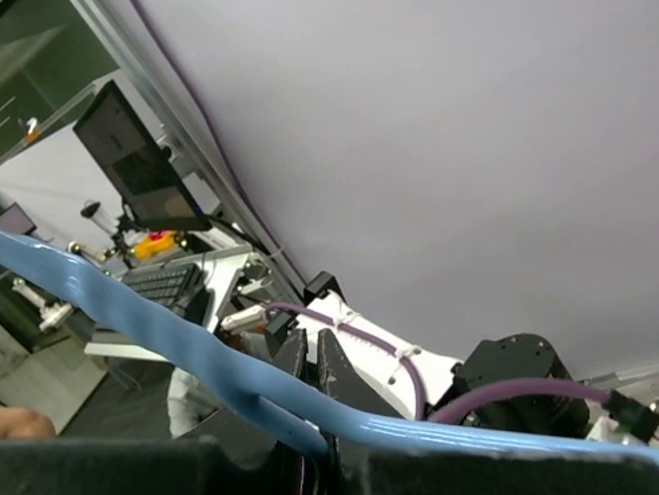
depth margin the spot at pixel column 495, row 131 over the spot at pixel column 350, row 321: 145 millimetres.
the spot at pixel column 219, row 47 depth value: 685 millimetres.
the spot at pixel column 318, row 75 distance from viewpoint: 667 millimetres.
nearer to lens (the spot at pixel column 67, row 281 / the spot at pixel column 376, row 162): The spot at pixel column 67, row 281.
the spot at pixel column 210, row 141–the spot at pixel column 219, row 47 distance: 136 millimetres.
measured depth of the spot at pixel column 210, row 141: 766 millimetres.
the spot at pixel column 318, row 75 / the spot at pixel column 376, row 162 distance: 136 millimetres.
